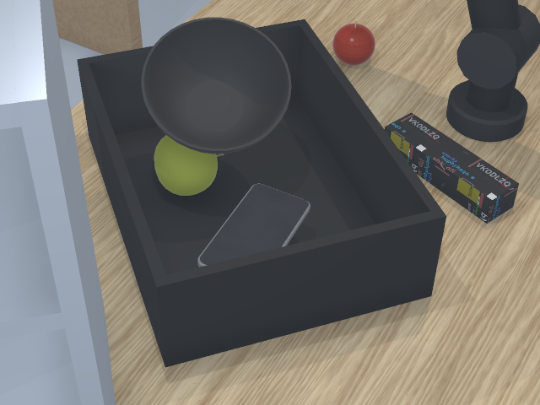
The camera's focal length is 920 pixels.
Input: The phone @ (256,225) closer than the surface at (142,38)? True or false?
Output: True
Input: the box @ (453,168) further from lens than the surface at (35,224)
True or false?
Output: True
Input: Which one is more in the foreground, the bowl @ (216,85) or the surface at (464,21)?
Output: The bowl @ (216,85)
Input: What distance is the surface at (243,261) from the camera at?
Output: 0.878 metres
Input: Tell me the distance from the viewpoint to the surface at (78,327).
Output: 0.569 metres
